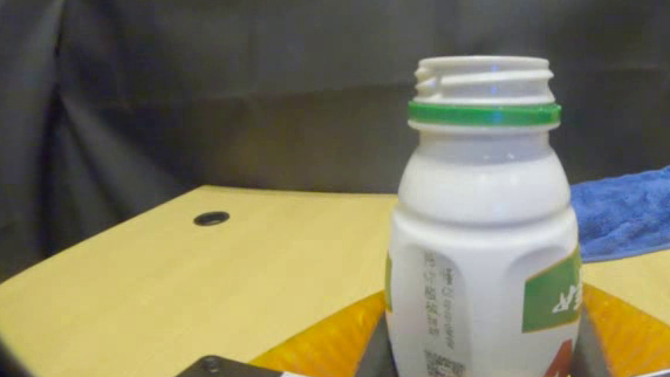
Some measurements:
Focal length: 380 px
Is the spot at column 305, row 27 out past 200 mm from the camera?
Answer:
Yes.
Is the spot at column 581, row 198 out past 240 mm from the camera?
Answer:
Yes.
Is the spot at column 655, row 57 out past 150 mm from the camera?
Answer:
Yes.
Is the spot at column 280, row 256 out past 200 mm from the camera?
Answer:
Yes.
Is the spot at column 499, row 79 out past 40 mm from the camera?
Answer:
Yes.
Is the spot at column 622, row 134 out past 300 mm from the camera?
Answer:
Yes.
